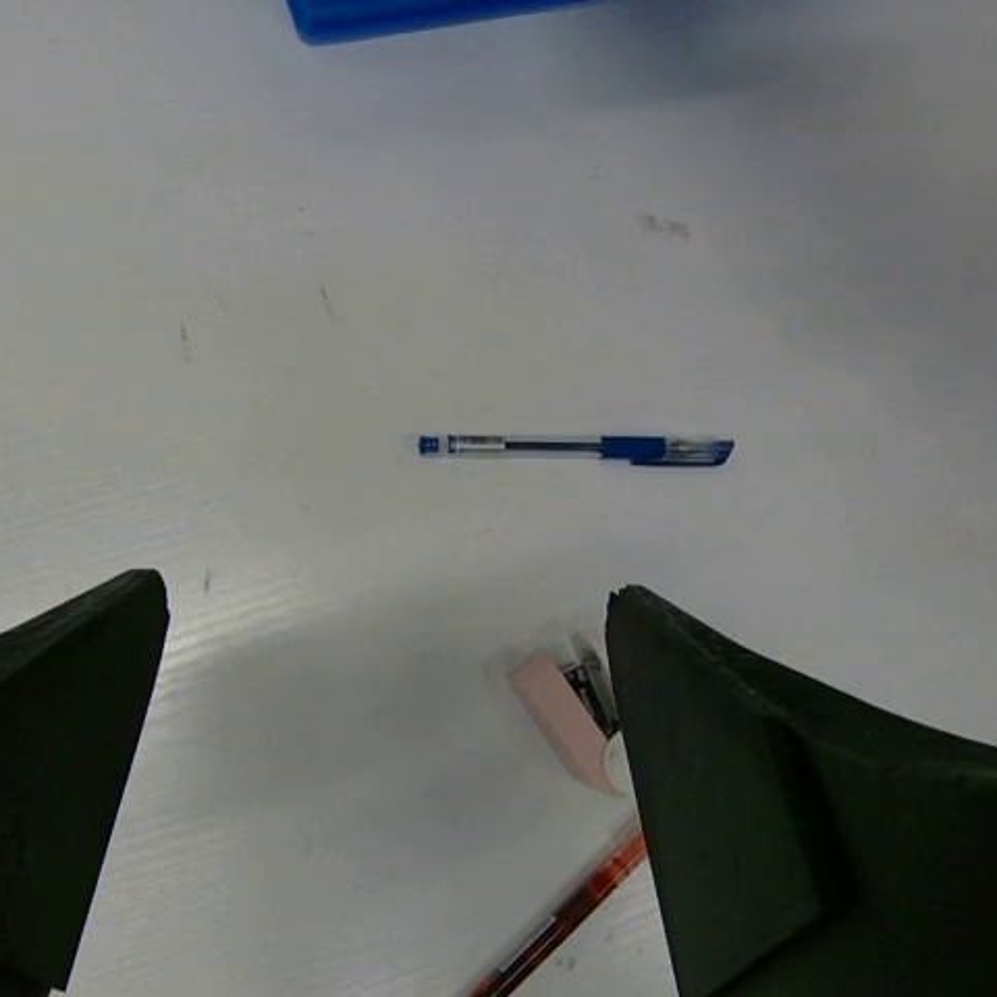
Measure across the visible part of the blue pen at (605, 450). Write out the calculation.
Actual size ~ 14.8 cm
Opposite edges: (420, 449), (732, 452)
Size in pixels = sqrt((732 - 420)**2 + (452 - 449)**2) = 312 px
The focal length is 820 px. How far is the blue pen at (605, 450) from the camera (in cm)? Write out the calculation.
Depth = focal length * actual size / size in pixels = 820 * 14.8 / 312 = 38.9 cm
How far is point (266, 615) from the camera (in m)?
0.333
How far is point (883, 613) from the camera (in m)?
0.384
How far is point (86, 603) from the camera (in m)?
0.126
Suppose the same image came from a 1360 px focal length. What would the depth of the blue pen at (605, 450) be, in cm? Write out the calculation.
Depth = focal length * actual size / size in pixels = 1360 * 14.8 / 312 = 64.5 cm
